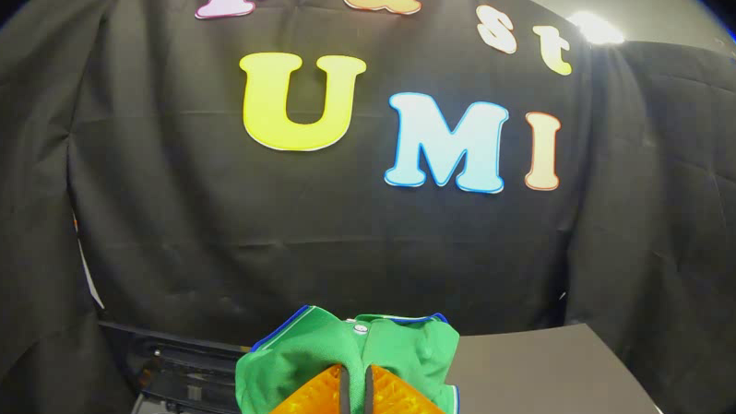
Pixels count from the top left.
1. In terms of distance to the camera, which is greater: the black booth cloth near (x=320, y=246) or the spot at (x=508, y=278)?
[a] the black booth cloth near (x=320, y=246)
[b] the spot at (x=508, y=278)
b
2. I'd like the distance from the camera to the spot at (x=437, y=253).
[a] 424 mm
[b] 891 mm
b
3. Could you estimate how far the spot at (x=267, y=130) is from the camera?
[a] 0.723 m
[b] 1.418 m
a
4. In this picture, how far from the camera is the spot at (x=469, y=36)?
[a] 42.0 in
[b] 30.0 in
b
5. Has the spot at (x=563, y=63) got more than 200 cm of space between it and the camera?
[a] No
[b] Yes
a
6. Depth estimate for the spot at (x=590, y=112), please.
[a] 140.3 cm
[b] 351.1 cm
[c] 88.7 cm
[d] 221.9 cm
c
